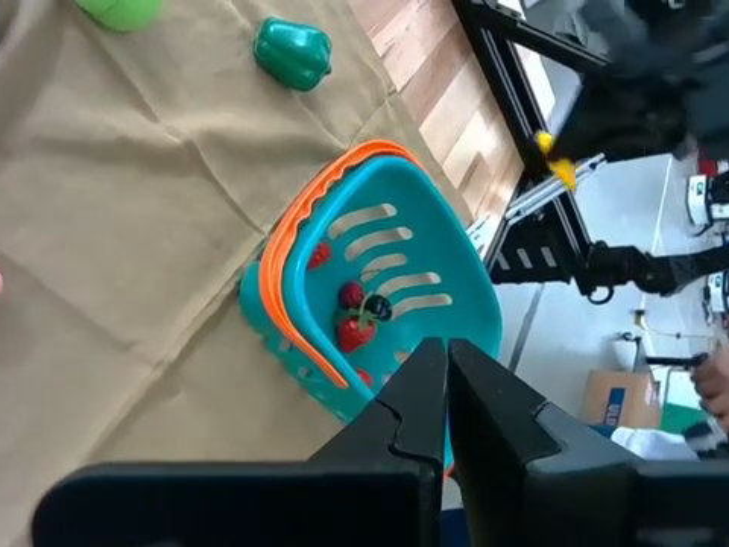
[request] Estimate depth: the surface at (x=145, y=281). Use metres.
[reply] 0.309 m
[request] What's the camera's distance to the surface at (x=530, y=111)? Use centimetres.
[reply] 68.5 cm
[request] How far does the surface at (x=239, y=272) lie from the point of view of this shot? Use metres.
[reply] 0.353 m
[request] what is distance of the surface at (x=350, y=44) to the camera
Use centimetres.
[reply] 45.1 cm
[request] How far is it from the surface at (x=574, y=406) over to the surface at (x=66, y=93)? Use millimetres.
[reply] 3280 mm
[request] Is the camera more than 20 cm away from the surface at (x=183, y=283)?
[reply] yes
